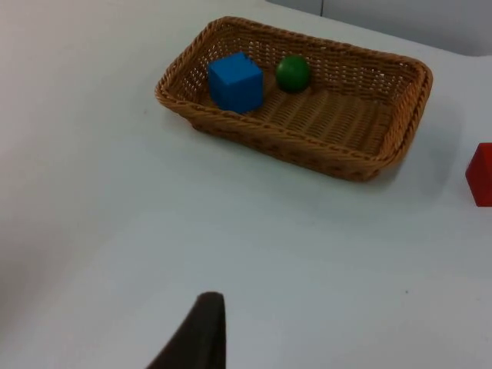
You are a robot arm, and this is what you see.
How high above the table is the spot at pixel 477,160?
about 3.1 cm
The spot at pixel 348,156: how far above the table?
about 6.1 cm
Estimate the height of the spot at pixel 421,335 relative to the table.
about 0.0 cm
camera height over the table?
about 38.3 cm
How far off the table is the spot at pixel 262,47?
about 4.3 cm
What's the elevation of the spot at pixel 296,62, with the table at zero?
about 5.0 cm
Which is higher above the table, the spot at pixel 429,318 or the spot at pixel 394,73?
the spot at pixel 394,73
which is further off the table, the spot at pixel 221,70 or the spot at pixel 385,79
the spot at pixel 221,70
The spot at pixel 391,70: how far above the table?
about 5.3 cm
